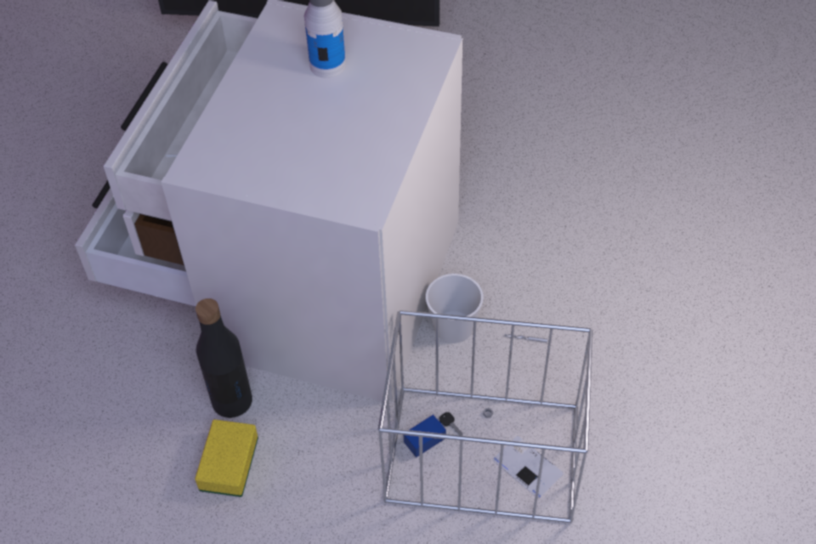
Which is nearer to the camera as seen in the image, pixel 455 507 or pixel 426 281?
pixel 455 507

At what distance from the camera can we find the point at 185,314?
176.9 centimetres

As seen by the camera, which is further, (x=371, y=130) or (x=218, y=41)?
(x=218, y=41)

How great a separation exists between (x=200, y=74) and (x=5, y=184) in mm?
520

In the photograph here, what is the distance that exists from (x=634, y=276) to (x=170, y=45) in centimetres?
97.2

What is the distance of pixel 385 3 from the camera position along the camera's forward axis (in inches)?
79.61

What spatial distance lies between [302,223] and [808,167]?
0.974 m

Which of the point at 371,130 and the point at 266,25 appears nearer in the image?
the point at 371,130

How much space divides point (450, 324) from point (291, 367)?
0.782 ft

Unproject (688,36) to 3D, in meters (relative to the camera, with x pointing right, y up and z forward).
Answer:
(0.520, 0.438, 2.135)

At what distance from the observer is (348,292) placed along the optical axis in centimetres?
147.5

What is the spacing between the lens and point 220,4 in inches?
81.01

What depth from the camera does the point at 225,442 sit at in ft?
5.220

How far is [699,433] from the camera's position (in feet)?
5.335

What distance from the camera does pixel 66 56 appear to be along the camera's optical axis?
2.134m

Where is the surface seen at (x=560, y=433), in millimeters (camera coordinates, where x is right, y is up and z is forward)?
(216, -230, 1630)

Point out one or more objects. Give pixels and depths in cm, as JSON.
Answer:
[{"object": "key", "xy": [450, 422], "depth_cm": 164.0}, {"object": "card", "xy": [528, 467], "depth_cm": 159.7}]

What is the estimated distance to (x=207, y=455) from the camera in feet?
5.182
